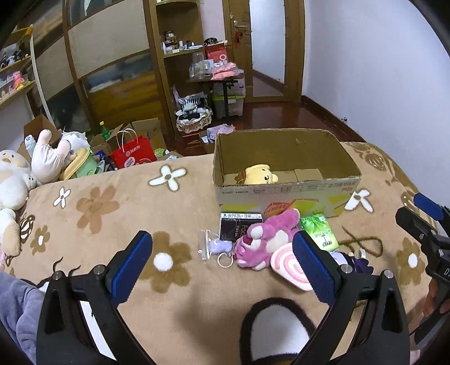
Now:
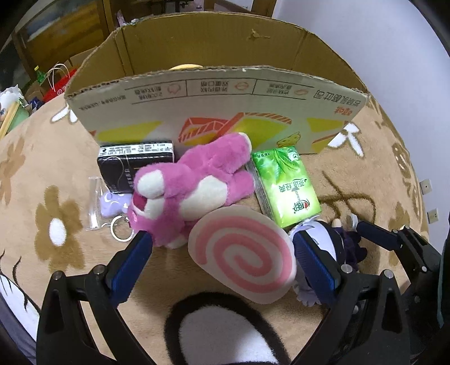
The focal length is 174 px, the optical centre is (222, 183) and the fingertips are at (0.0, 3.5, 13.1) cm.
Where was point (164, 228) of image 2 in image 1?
[258, 255]
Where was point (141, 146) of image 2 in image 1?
[245, 214]
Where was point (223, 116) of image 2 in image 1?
[287, 201]
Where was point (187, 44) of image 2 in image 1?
[258, 149]
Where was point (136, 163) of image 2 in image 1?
[243, 223]
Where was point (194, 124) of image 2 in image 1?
[273, 205]
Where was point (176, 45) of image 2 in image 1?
[251, 149]
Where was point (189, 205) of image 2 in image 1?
[270, 243]
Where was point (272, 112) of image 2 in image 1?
[309, 197]
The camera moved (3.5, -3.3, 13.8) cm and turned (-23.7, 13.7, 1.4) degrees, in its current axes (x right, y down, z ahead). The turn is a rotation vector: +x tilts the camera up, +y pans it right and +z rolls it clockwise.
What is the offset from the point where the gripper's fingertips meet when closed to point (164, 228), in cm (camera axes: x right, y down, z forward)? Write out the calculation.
In image 1: (258, 255)
Lens distortion: too large to triangulate
Estimated depth ≈ 11.8 cm
Right of the camera ≈ -4.2 cm
Down from the camera ≈ 3.3 cm
From the fingertips = (right, down, depth) − fingertips = (-4.2, 3.3, 11.8) − (0.0, 3.5, 13.1) = (-4.2, -0.2, -1.3) cm
If I closed now, would that point be between the fingertips? maybe
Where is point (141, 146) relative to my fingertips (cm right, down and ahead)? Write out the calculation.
In image 1: (245, 214)
Lens distortion: too large to triangulate
Estimated depth ≈ 12.4 cm
Right of the camera ≈ -6.4 cm
Down from the camera ≈ -2.9 cm
From the fingertips = (right, down, depth) − fingertips = (-6.4, -2.9, 12.4) − (0.0, 3.5, 13.1) = (-6.4, -6.4, -0.7) cm
If I closed now, would that point be between the fingertips? no
